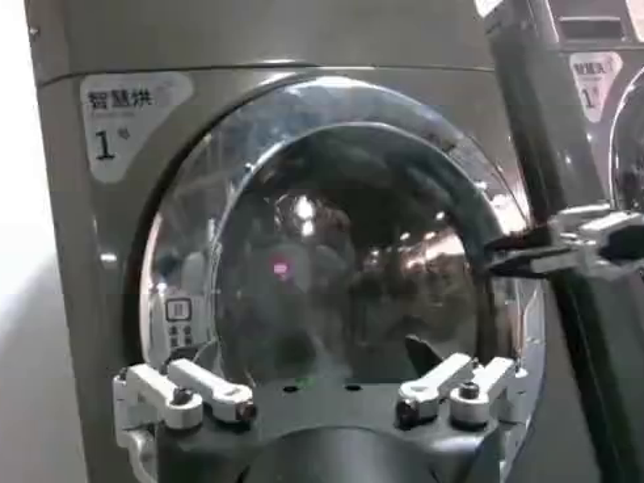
**The door at 336,263 and the spot at 632,231: distance?
[A] 30.2 centimetres [B] 20.7 centimetres**
[A] 30.2 centimetres

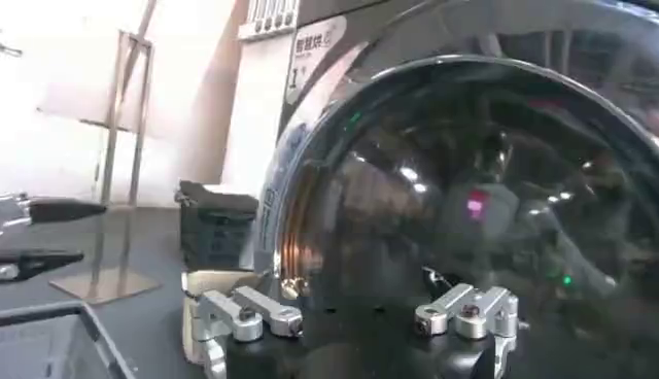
**The spot at 302,234 and the spot at 588,15: distance?
[A] 39.2 centimetres [B] 78.6 centimetres**
[A] 39.2 centimetres

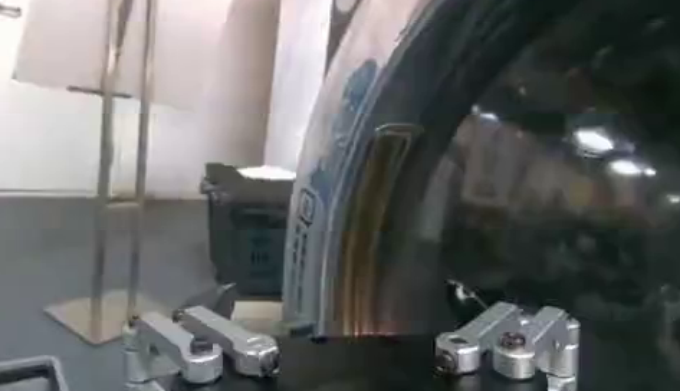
**The spot at 130,48 and the spot at 383,285: distance?
[A] 80.1 centimetres [B] 127.1 centimetres**
[B] 127.1 centimetres

